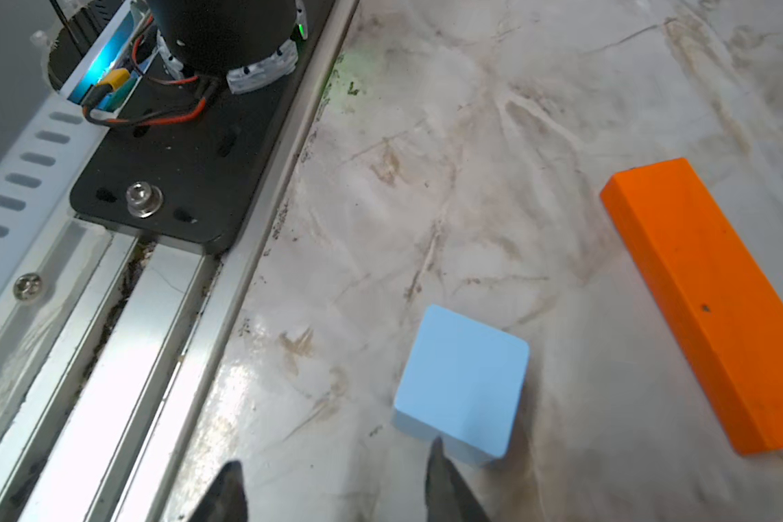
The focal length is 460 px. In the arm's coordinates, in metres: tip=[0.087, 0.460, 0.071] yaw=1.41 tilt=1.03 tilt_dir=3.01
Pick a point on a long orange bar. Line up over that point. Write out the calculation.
Long orange bar: at (723, 304)
Where the gripper would land: (349, 501)
Gap right in the image ≈ 0.118 m
Gap up in the image ≈ 0.049 m
Image right, in the arm's axes = (cos(yaw), sin(yaw)) = (cos(1.41), sin(1.41)) = (0.160, 0.987)
Image up, in the arm's axes = (-sin(yaw), cos(yaw)) = (-0.987, 0.160)
Move = gap right × image right + gap up × image up = 0.118 × (0.160, 0.987) + 0.049 × (-0.987, 0.160) = (-0.029, 0.124) m
Target = tip + move = (0.087, 0.460) + (-0.029, 0.124) = (0.058, 0.584) m
Length of the move = √((-0.029)² + 0.124²) = 0.127 m
Lined up before the move (within 0.02 m)? 0.127 ≥ 0.02, so no
